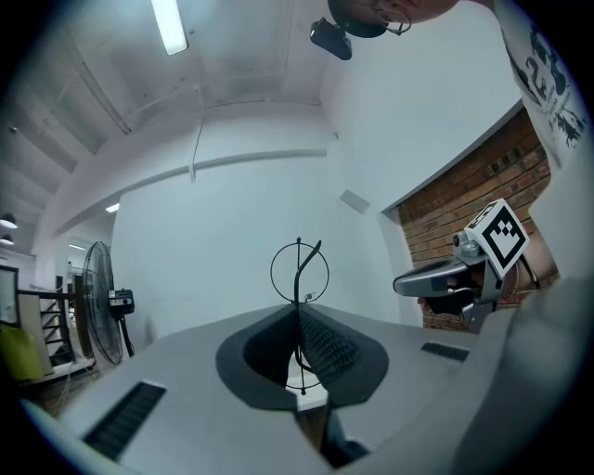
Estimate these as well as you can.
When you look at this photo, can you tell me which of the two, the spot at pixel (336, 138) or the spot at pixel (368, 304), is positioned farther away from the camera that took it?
The spot at pixel (336, 138).
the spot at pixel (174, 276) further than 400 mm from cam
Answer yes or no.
Yes.
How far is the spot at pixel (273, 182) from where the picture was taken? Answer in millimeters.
About 1196 mm.
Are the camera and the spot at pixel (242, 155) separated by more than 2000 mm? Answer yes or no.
No.
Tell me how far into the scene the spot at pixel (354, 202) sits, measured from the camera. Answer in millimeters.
About 1155 mm.
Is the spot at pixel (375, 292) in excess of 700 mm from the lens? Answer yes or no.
Yes.
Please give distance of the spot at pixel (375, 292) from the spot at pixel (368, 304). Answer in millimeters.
About 119 mm.
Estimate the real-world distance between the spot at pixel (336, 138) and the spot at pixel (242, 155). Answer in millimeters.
About 1045 mm.
